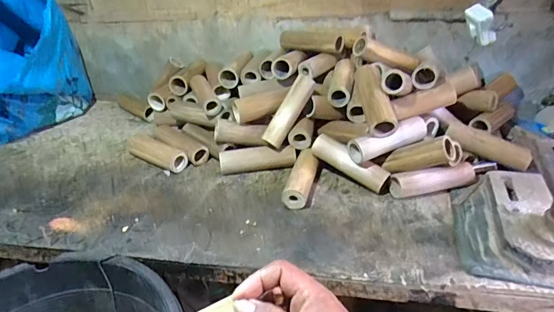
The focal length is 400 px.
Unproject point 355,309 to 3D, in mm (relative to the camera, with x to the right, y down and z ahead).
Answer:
(206, 406, 1063)

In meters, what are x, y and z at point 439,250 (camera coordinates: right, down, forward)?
(0.290, 0.170, 0.720)

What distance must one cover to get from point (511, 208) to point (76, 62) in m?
1.206

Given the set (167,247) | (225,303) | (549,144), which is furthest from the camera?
(167,247)

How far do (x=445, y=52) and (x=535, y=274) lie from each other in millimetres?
679

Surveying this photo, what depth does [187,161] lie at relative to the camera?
3.273 ft

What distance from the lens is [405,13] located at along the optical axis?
43.45 inches

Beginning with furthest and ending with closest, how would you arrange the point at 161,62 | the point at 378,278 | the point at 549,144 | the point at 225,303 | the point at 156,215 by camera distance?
the point at 161,62, the point at 156,215, the point at 378,278, the point at 549,144, the point at 225,303

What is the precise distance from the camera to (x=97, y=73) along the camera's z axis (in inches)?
54.63

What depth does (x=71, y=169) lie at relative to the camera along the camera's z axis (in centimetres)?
103.7

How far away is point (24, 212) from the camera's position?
90.0 cm

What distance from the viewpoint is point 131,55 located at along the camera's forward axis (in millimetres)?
1324

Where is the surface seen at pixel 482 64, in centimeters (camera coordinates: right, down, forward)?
(56.2, -25.1, 110.0)

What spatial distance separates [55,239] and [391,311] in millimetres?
810

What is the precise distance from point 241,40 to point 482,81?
0.710 metres

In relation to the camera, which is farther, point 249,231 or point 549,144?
point 249,231

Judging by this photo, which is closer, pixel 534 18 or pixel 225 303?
pixel 225 303

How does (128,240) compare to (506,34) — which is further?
(506,34)

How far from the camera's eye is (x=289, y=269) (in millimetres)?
323

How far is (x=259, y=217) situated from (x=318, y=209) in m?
0.125

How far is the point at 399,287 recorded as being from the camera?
0.671 m

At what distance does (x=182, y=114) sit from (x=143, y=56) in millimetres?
351

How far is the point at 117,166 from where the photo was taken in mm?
1040
